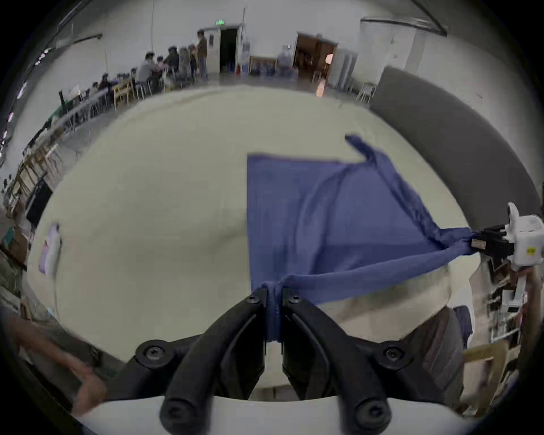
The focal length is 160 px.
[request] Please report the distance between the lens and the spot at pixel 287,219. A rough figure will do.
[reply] around 23 centimetres
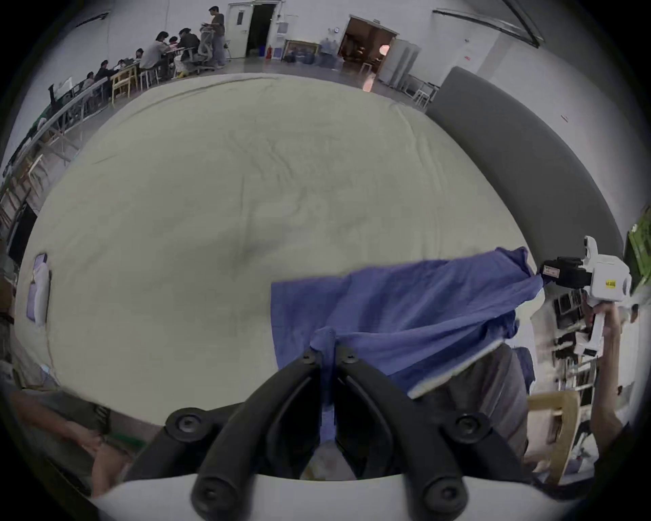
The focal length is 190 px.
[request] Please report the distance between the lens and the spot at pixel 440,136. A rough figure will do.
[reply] around 83 centimetres
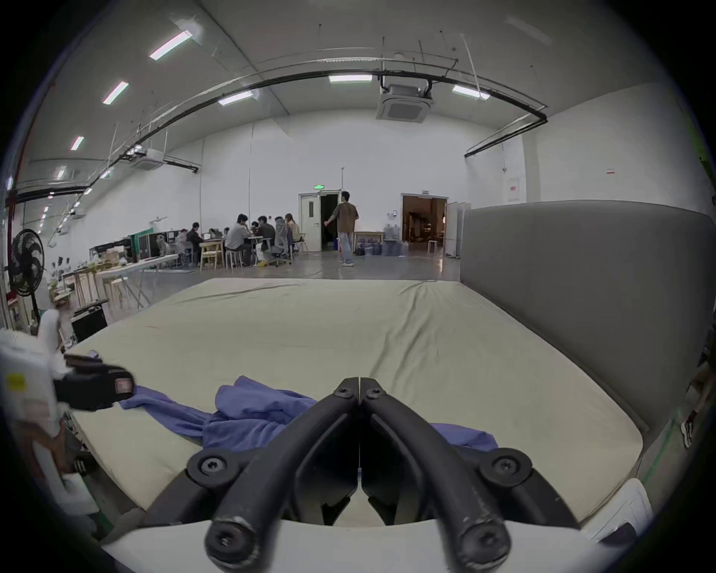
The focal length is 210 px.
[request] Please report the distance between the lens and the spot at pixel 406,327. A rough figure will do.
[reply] around 75 centimetres
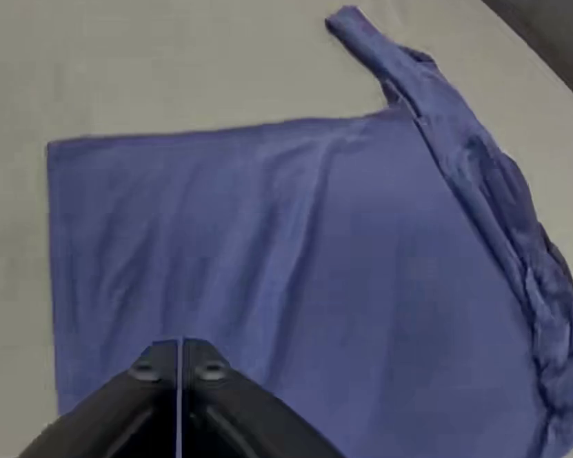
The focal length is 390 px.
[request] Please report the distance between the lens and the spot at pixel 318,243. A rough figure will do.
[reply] around 34 centimetres
